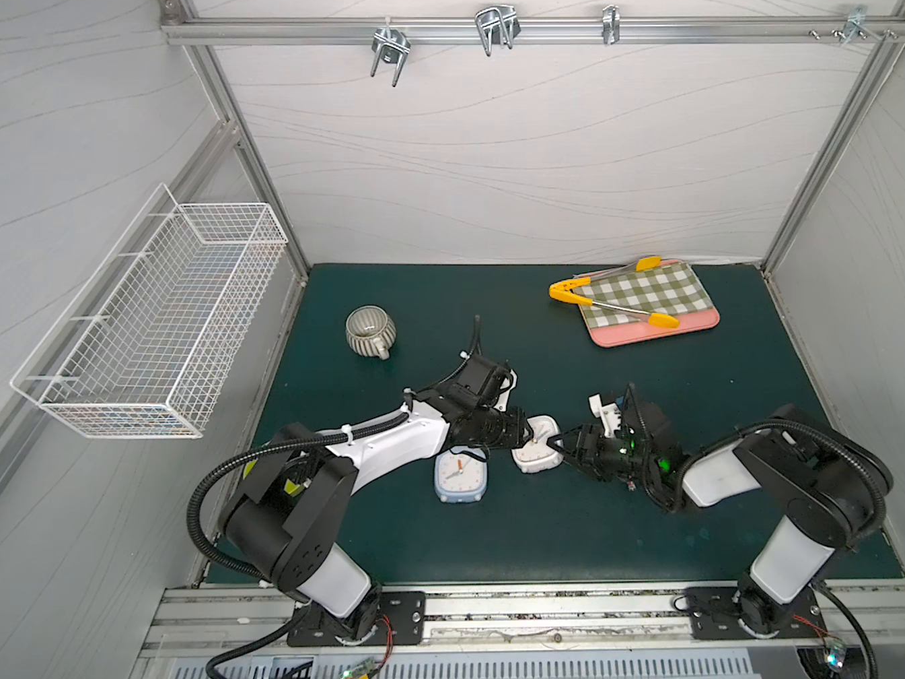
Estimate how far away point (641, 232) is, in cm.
119.3
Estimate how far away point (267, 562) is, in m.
0.438
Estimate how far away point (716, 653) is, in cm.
72.7
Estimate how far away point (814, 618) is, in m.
0.749
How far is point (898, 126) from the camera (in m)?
0.878
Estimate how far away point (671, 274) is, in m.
1.220
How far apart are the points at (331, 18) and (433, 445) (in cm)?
71.6
